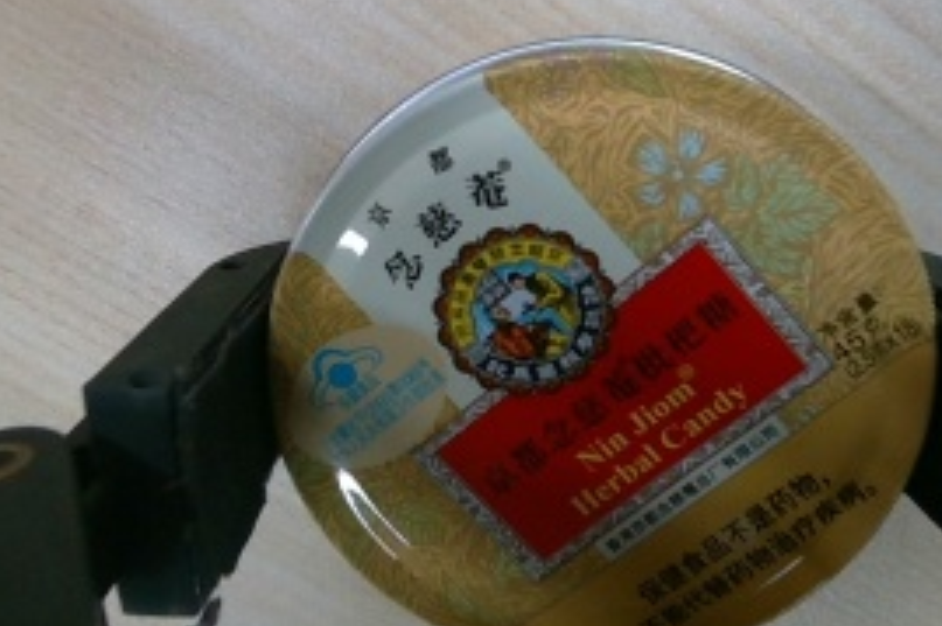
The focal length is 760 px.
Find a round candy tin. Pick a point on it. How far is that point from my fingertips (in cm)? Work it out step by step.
Where the fingertips would meet: pixel (570, 281), depth ≈ 11.2 cm
Round candy tin: pixel (600, 330), depth ≈ 6.9 cm
Forward = object depth - fingertip depth = 6.9 - 11.2 = -4.3 cm
Right of the fingertips ≈ -0.1 cm
Down from the fingertips ≈ 0.2 cm
Distance = √(forward² + right² + down²) = √((-4.3)² + (-0.1)² + 0.2²) = 4.3 cm
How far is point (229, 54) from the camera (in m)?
0.10
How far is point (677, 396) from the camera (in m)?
0.07
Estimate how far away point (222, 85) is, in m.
0.10
